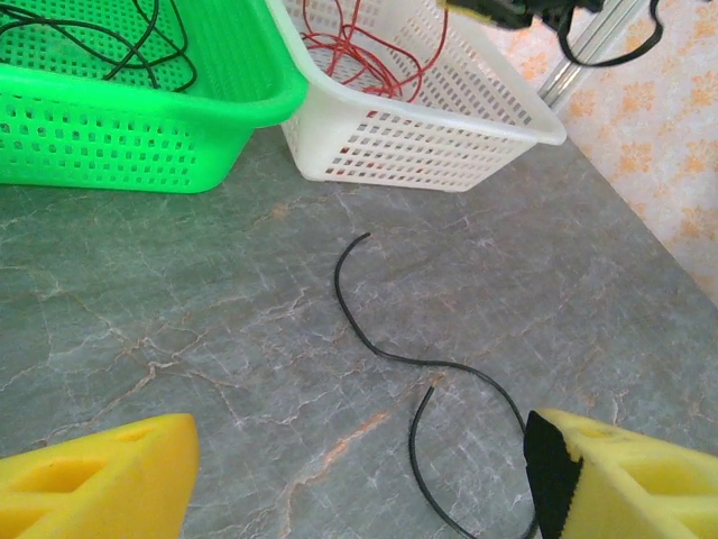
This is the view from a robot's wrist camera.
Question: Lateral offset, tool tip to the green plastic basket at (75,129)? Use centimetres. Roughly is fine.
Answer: 14 centimeters to the left

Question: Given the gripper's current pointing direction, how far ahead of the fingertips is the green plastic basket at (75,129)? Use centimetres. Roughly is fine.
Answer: 16 centimeters

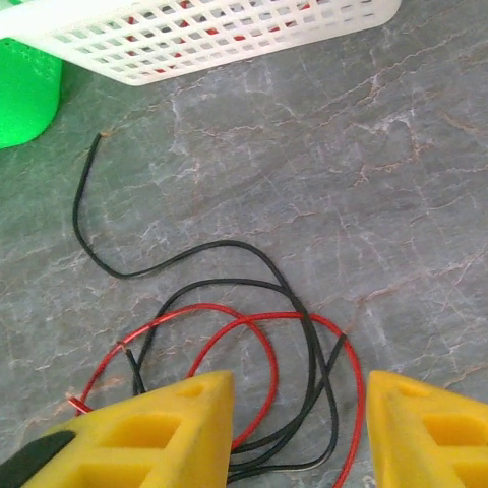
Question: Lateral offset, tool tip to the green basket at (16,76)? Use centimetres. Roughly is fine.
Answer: 19 centimeters to the left

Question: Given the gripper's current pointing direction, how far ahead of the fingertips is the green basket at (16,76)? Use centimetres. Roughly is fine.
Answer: 21 centimeters

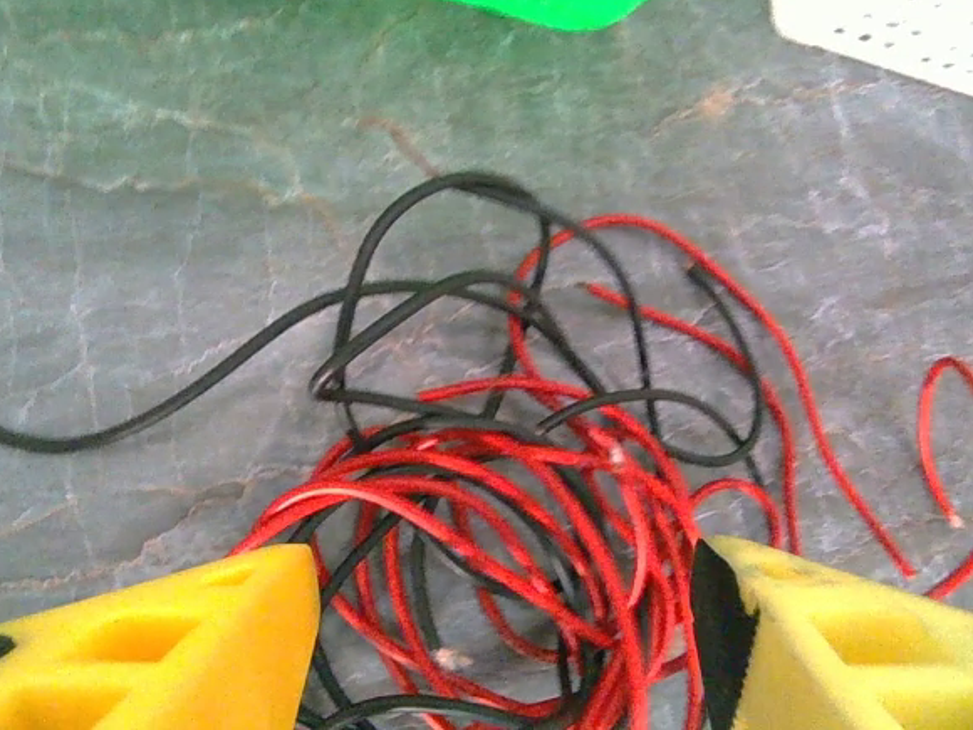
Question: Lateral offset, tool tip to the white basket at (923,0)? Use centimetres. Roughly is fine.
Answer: 14 centimeters to the right

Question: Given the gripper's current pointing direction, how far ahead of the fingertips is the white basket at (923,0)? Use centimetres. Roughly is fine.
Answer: 18 centimeters

